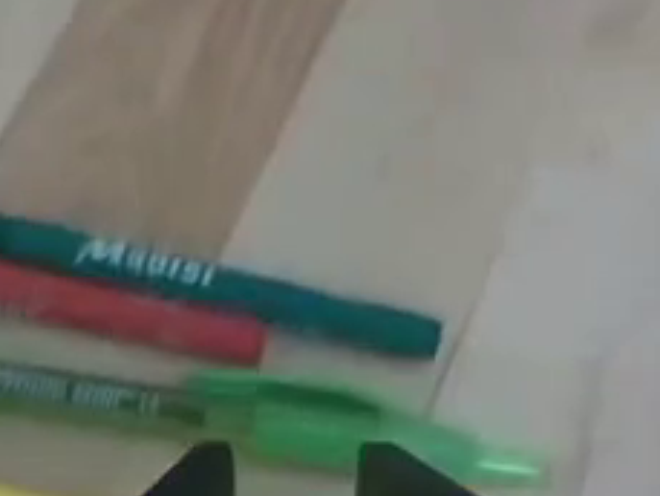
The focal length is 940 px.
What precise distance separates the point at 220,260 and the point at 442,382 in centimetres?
4.3

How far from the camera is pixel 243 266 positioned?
6.47 inches

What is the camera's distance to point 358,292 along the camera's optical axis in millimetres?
166

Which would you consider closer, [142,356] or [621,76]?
[142,356]

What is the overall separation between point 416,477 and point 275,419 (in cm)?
5.7

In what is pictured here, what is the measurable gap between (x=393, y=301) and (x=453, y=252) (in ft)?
0.047

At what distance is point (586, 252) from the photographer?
174 mm

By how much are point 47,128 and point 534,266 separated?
91 millimetres

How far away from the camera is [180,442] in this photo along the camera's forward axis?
152 mm

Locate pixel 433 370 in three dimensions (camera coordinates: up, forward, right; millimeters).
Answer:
(-21, 163, 17)

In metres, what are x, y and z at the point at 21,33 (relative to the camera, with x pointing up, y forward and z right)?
(0.040, 0.174, -0.058)

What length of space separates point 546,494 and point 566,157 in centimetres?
6.2

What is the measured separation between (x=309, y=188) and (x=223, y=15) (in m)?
0.039

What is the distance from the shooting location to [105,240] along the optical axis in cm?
15.7

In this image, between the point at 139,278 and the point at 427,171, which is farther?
the point at 427,171

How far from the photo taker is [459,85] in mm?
182

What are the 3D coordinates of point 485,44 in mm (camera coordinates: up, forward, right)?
(38, 186, 29)

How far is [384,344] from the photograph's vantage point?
0.158m

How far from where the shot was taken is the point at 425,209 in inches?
6.79

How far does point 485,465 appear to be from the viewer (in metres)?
0.156
